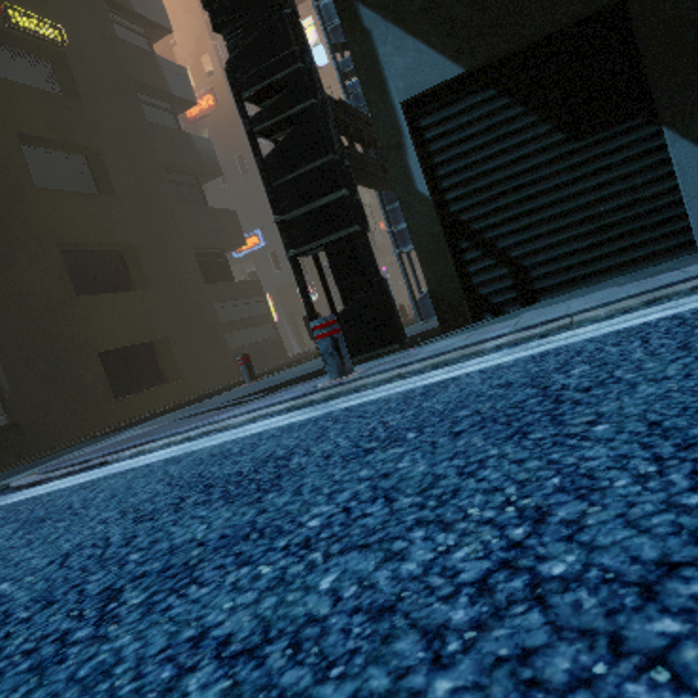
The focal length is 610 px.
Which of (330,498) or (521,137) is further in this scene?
(521,137)

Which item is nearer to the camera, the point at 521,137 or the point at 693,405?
the point at 693,405

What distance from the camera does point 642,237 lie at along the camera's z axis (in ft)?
19.8

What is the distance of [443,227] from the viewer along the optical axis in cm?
673

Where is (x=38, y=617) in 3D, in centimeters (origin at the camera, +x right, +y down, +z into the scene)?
(-81, 70, 157)

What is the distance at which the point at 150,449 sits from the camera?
211 inches

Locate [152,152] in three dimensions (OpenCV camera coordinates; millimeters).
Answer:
(-6785, -6773, 21283)

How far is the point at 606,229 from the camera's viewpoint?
20.2 ft

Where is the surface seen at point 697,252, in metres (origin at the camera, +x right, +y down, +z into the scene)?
(3.41, -0.94, 5.90)

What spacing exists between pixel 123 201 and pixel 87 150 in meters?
1.74

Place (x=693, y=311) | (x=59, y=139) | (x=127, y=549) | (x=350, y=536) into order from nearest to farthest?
(x=350, y=536) < (x=127, y=549) < (x=693, y=311) < (x=59, y=139)

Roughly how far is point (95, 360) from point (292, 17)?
11.7 meters

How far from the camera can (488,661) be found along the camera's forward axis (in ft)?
2.45

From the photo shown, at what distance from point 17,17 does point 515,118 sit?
16.9 m

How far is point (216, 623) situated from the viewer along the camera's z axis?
1.15m

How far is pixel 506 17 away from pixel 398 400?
4.75m

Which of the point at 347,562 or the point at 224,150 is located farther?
the point at 224,150

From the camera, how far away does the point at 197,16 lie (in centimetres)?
3606

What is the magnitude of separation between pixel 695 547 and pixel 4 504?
5.27 metres

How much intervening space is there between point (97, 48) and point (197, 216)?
608cm

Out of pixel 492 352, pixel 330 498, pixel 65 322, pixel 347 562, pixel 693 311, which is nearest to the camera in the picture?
pixel 347 562

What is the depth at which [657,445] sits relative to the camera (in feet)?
4.23

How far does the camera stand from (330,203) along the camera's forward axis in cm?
700
